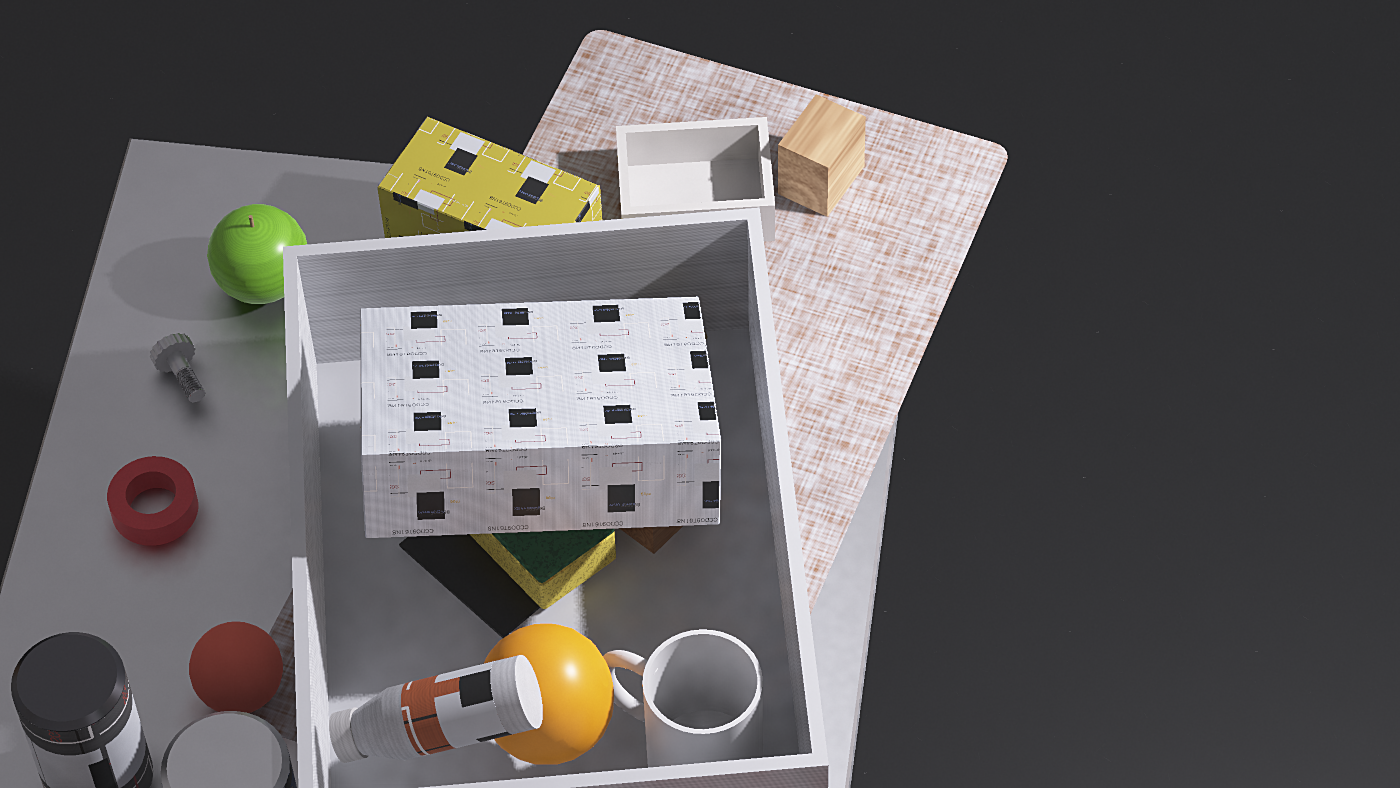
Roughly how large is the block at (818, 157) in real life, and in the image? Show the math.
Physical span ≈ 7.2 cm
Edges: (798, 203), (843, 106)
Apparent span = √((843 - 798)² + (203 - 106)²) = 107 px
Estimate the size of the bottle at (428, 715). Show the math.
Physical span ≈ 12.3 cm
Edges: (331, 739), (539, 689)
Apparent span = √((539 - 331)² + (739 - 689)²) = 214 px
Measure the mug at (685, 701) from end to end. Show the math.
Physical span ≈ 7.7 cm
Edges: (680, 634), (691, 763)
Apparent span = √((691 - 680)² + (763 - 634)²) = 129 px
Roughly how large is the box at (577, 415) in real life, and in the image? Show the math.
Physical span ≈ 20.8 cm
Edges: (361, 423), (715, 410)
Apparent span = √((715 - 361)² + (423 - 410)²) = 354 px
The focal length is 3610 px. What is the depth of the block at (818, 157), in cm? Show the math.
Depth = focal length · physical span / apparent span = 3610 · 7.2 / 107 = 242.9 cm
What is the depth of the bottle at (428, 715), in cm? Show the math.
Depth = focal length · physical span / apparent span = 3610 · 12.3 / 214 = 207.5 cm
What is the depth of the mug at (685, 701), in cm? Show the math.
Depth = focal length · physical span / apparent span = 3610 · 7.7 / 129 = 215.5 cm
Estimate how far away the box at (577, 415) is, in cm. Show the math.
Depth = focal length · physical span / apparent span = 3610 · 20.8 / 354 = 212.1 cm
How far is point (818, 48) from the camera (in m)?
3.416
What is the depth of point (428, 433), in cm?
210.5
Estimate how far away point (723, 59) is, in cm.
341.0
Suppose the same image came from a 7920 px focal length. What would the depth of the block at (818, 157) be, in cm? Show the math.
Depth = focal length · physical span / apparent span = 7920 · 7.2 / 107 = 532.9 cm
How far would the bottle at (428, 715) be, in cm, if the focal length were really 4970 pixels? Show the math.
Depth = focal length · physical span / apparent span = 4970 · 12.3 / 214 = 285.7 cm
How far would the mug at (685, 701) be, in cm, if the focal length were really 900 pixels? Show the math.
Depth = focal length · physical span / apparent span = 900 · 7.7 / 129 = 53.7 cm
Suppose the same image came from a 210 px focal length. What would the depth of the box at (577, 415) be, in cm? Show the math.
Depth = focal length · physical span / apparent span = 210 · 20.8 / 354 = 12.3 cm
